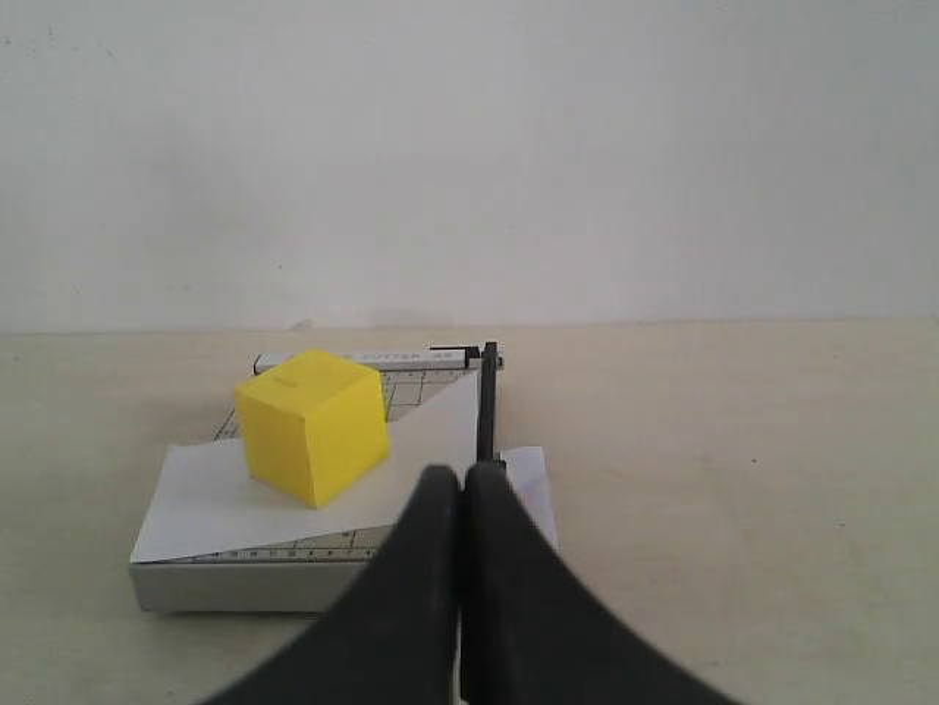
To be horizontally centred in the photo, the cube at (311, 414) would need to move right.
To bring the paper at (210, 507) to the horizontal middle of the image, push it to the right.
